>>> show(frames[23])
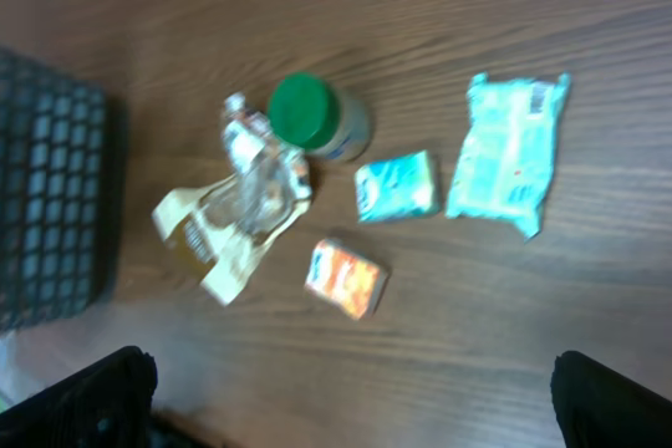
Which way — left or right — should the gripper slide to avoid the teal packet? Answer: left
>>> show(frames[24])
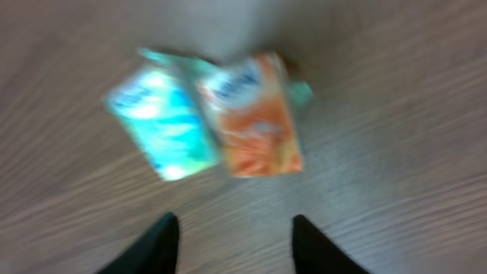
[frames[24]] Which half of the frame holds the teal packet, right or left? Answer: left
